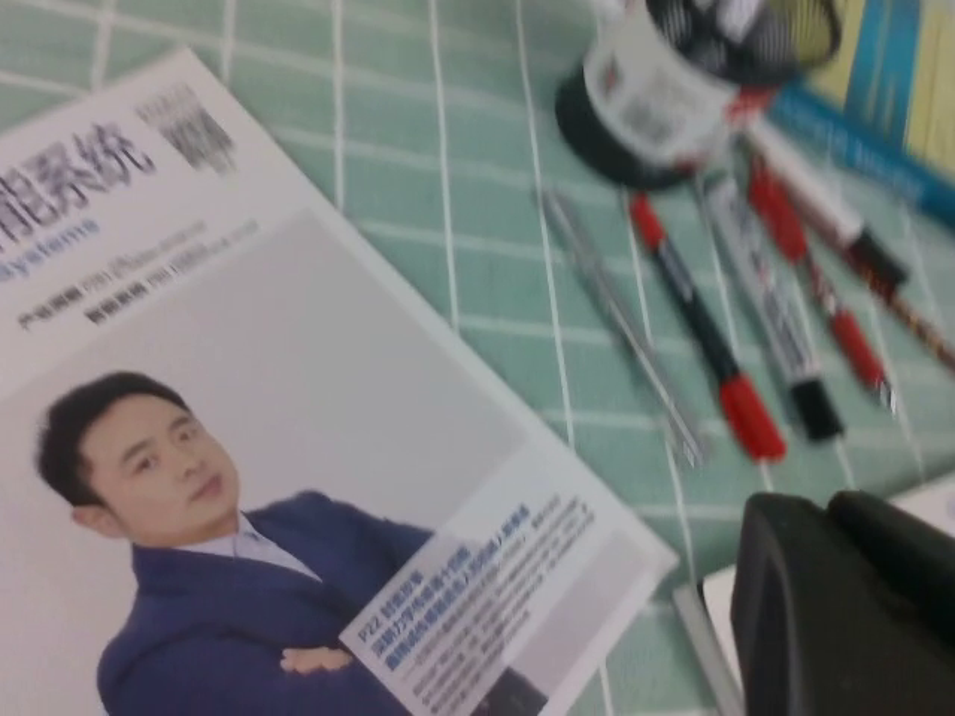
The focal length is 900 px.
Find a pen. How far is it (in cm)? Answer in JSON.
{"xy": [748, 416], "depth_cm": 39.4}
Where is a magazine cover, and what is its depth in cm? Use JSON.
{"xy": [279, 503], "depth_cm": 30.4}
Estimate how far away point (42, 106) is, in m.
0.332
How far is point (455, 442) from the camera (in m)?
0.339
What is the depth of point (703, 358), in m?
0.407
